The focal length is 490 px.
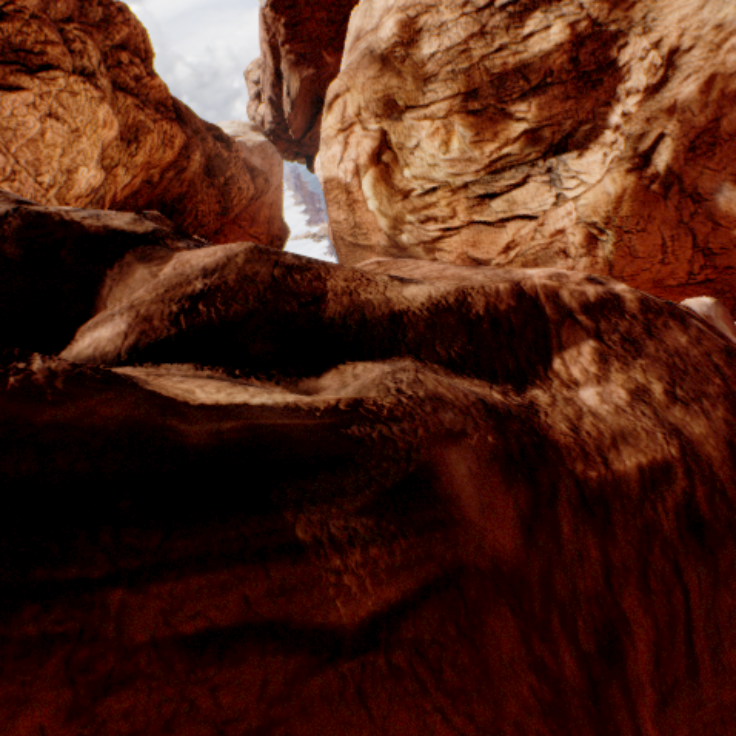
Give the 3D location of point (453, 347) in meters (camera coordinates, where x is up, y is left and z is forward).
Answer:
(0.25, -0.99, 5.70)

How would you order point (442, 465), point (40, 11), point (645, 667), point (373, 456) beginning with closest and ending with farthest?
point (373, 456) < point (442, 465) < point (645, 667) < point (40, 11)

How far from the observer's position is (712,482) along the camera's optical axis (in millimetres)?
5011

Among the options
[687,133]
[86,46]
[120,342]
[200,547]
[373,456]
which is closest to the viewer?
[200,547]

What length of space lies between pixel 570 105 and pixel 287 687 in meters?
25.8

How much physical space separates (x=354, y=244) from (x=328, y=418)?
2542 cm

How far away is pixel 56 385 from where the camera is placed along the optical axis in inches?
110

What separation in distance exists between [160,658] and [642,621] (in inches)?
153

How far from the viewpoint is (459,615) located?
3.40 metres

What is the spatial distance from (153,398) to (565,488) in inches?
139

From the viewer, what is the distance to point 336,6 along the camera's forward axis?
134ft

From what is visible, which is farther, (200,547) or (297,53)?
(297,53)

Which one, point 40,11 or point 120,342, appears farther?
point 40,11

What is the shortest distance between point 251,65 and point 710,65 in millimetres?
64481

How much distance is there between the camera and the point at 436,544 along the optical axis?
348cm

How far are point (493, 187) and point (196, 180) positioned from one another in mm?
22479

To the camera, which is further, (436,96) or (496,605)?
(436,96)

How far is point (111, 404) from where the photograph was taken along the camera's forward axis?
2900 millimetres

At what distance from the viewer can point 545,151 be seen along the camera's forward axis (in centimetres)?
2308

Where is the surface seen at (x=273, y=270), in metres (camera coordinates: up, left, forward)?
(1.17, 1.12, 5.79)

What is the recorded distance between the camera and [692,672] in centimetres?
453

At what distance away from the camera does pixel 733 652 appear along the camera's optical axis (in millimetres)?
4782

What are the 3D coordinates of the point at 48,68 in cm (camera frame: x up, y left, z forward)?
(1395, 1485, 2224)
